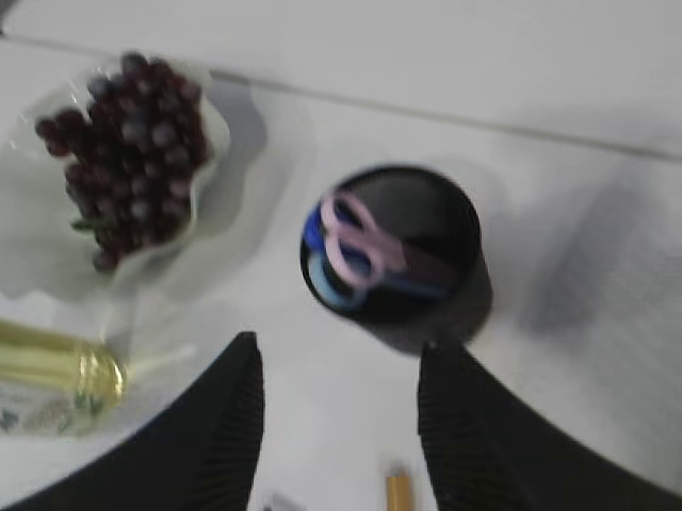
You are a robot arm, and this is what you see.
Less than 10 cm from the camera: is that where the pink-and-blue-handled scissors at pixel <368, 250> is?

no

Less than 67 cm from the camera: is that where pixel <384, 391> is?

yes

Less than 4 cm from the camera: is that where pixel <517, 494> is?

no

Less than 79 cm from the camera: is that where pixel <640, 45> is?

yes

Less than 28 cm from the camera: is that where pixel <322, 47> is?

no

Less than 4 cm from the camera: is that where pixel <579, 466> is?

no

